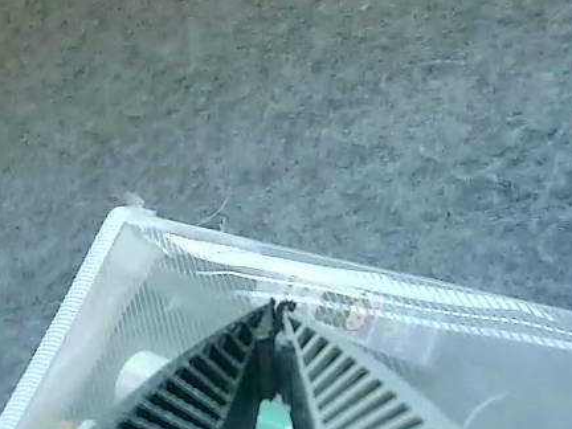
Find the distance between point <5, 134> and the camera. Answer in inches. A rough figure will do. Roughly 15 in from the viewpoint.
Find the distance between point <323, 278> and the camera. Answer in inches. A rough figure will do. Roughly 9 in from the viewpoint.
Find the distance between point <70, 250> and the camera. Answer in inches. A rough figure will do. Roughly 11 in from the viewpoint.
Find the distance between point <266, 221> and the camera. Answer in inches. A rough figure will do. Roughly 10 in from the viewpoint.
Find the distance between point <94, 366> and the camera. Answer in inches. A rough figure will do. Roughly 9 in from the viewpoint.
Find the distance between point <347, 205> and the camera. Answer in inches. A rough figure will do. Roughly 10 in from the viewpoint.
